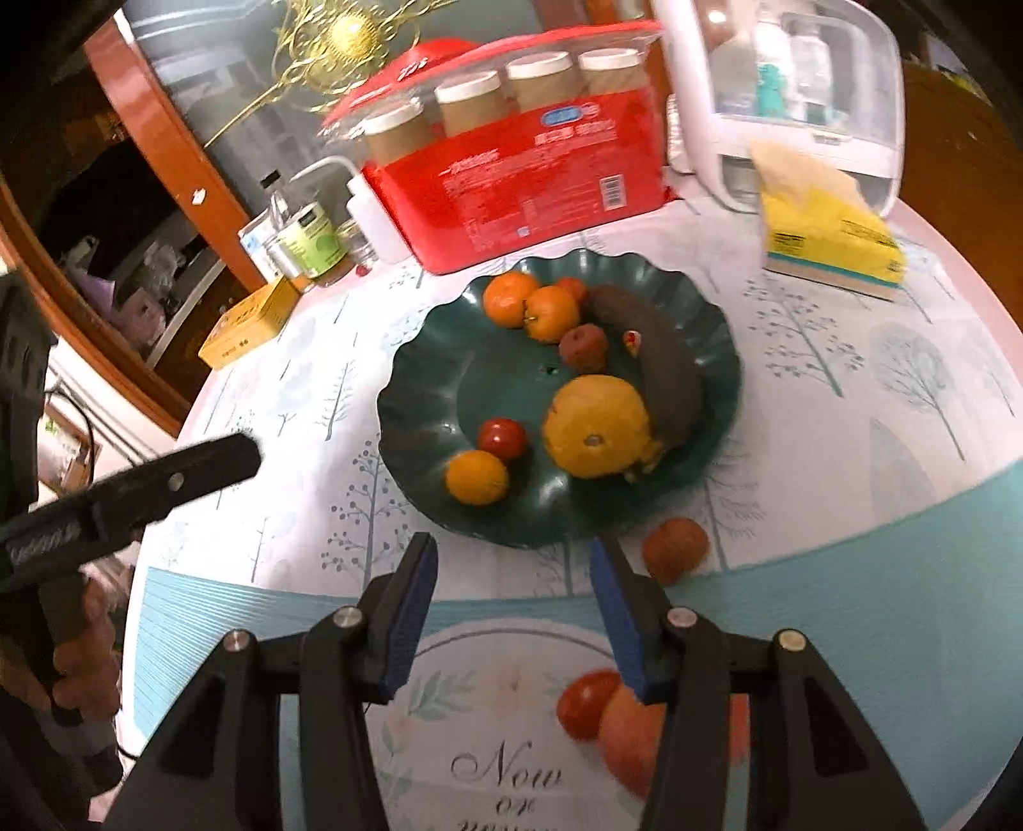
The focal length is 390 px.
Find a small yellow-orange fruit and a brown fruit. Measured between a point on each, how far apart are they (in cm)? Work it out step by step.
Small yellow-orange fruit: pixel (477, 476), depth ≈ 20.0 cm
Brown fruit: pixel (584, 346), depth ≈ 22.8 cm
Offset in the image plane ≈ 9.6 cm
Depth offset = 22.8 - 20.0 = 2.8 cm
Distance = √(offset in the image plane² + depth offset²) = √(9.6² + 2.8²) = 10.0 cm
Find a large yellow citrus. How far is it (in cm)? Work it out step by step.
Pixel: (596, 427)
Edge pixels: (542, 435), (648, 416)
Apparent size = √((648 - 542)² + (435 - 416)²) = 108 px
True size ≈ 5.2 cm
Distance from the camera = focal length × true size / apparent size = 390 × 5.2 / 108 = 18.8 cm
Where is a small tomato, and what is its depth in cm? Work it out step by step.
Pixel: (504, 437)
Edge pixels: (481, 426), (526, 452)
Apparent size = √((526 - 481)² + (452 - 426)²) = 52 px
True size ≈ 2.9 cm
Distance from the camera = focal length × true size / apparent size = 390 × 2.9 / 52 = 21.8 cm
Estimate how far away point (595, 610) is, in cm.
17.8
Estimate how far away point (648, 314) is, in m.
0.223
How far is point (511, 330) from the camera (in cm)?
29.5
